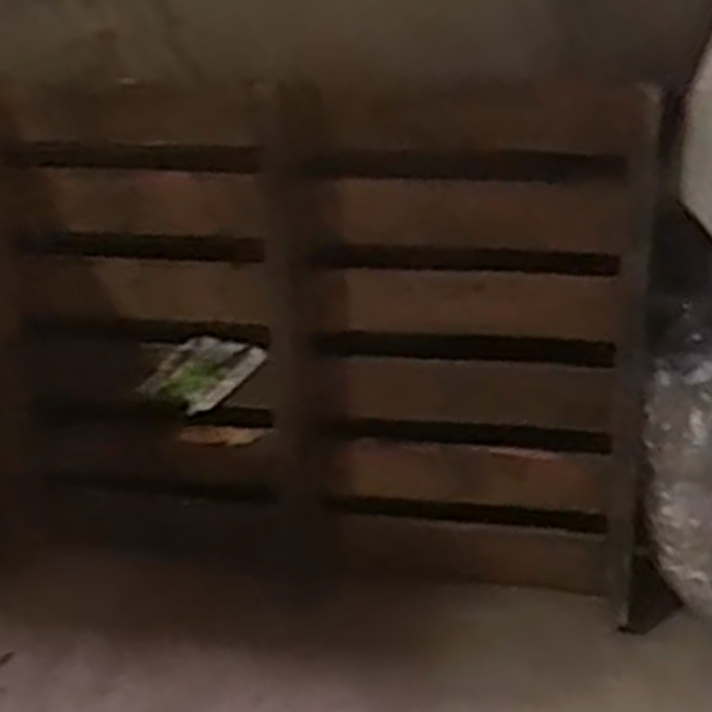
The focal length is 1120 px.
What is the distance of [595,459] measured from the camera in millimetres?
1501

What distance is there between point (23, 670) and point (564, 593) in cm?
76.7

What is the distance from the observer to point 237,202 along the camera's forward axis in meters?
1.552

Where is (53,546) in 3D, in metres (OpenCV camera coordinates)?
(-0.458, 0.292, 1.733)

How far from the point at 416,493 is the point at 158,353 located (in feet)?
1.361

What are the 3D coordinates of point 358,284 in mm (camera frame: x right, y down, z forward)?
(5, -97, 1537)

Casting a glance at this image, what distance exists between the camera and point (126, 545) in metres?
1.735

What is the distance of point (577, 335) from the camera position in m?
1.463

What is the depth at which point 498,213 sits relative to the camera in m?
1.445

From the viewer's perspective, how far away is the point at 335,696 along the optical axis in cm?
144.5

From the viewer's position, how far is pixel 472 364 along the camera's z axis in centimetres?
152.7

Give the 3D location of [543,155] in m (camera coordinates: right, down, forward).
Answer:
(0.232, -0.247, 1.384)

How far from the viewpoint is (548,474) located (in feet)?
5.001

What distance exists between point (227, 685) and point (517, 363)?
0.578m

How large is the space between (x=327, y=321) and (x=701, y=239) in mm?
512

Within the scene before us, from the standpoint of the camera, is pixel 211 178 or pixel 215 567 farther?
pixel 215 567

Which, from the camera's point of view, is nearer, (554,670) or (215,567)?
(554,670)

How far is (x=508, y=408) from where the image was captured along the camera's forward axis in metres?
1.512

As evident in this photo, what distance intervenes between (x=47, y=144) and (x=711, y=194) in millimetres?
881

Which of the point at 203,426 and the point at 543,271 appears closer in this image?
the point at 543,271

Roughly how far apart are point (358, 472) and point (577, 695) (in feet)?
1.418
